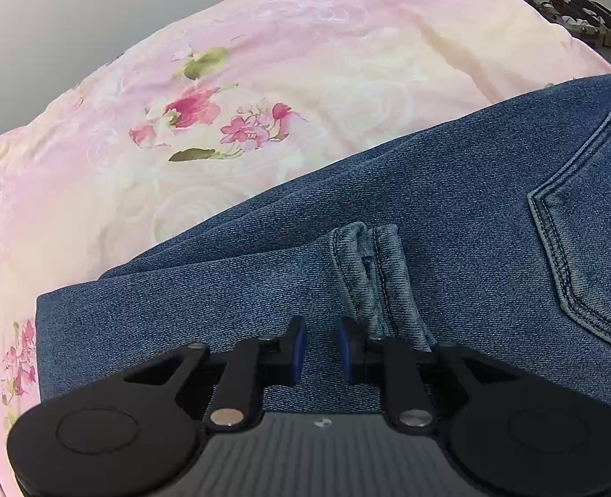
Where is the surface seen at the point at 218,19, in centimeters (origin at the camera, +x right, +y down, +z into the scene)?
(-14.1, -35.5, 39.7)

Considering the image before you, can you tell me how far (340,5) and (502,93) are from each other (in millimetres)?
234

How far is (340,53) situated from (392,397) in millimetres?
297

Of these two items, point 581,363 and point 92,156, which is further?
point 92,156

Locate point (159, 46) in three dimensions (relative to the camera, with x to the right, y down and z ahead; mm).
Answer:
(-241, -325, 408)

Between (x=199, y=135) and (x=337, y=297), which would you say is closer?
(x=337, y=297)

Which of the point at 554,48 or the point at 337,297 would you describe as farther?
the point at 554,48

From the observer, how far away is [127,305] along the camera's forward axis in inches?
6.94

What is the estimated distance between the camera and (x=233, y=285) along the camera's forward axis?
0.529ft

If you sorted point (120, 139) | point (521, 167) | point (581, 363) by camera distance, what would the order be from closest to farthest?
point (581, 363) → point (521, 167) → point (120, 139)

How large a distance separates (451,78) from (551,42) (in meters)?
0.141

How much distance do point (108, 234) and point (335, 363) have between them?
229 mm

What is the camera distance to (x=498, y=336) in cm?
13.3

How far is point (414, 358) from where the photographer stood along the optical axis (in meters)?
0.087

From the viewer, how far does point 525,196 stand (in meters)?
0.151

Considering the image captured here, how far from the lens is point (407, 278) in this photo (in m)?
0.141

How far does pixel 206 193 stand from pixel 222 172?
0.020 meters

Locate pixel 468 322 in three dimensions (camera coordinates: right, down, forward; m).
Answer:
(0.080, 0.037, 0.142)

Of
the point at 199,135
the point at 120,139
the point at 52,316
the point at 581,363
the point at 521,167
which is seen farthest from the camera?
the point at 120,139

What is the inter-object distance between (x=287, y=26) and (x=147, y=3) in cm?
94.0

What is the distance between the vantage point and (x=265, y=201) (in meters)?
0.196

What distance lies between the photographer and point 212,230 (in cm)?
19.3

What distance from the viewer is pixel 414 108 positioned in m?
0.213
